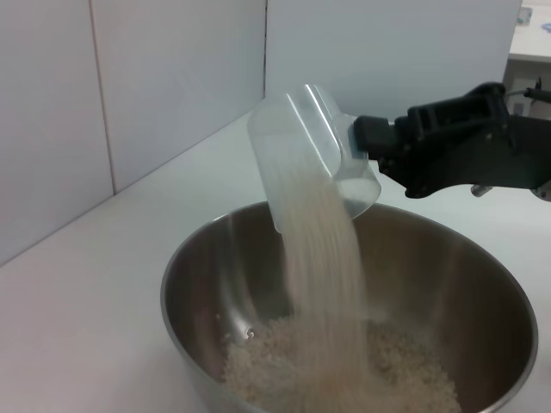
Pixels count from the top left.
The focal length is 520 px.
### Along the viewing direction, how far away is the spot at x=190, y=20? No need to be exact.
658 mm

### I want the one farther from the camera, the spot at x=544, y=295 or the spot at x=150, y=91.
the spot at x=150, y=91

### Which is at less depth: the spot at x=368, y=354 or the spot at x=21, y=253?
the spot at x=368, y=354

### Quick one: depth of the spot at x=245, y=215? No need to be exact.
396 mm

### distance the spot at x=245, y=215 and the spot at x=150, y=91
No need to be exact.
290 mm

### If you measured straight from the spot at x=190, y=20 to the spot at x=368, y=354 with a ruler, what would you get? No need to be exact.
469 mm

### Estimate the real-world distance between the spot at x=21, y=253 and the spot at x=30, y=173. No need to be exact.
77 mm

